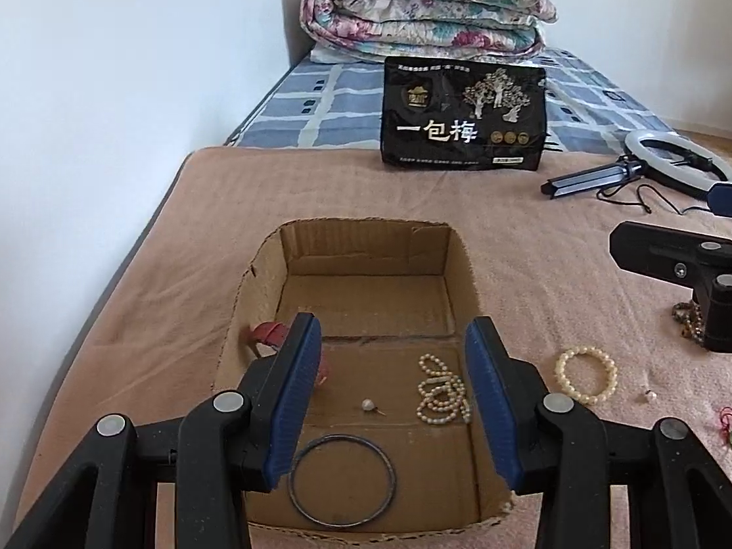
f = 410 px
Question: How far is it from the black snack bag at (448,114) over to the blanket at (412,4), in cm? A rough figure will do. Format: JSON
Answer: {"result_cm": 67}

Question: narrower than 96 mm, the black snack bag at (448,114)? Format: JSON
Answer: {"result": false}

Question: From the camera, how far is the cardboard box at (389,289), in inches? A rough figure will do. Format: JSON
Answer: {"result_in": 15}

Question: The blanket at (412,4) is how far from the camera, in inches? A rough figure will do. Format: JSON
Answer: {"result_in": 40}

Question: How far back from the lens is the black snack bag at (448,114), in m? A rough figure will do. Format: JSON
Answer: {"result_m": 0.53}

